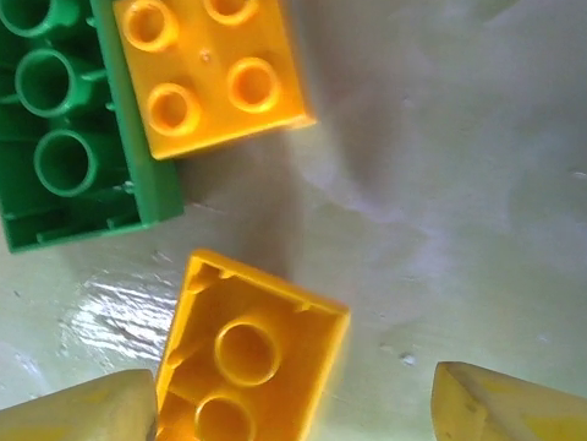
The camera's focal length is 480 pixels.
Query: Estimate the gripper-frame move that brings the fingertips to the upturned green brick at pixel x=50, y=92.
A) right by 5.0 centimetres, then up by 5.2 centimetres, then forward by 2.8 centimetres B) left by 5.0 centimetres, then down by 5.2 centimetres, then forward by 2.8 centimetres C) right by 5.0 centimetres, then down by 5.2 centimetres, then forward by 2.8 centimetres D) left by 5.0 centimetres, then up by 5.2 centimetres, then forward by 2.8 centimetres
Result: D
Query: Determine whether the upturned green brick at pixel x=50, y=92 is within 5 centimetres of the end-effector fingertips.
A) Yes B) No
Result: B
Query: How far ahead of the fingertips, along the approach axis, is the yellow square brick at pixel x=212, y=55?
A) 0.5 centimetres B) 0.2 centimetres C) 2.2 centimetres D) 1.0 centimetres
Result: C
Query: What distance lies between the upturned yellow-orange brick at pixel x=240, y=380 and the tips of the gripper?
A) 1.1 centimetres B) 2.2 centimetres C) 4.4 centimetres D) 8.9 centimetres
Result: A
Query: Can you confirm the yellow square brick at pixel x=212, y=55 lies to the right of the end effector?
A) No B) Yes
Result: A
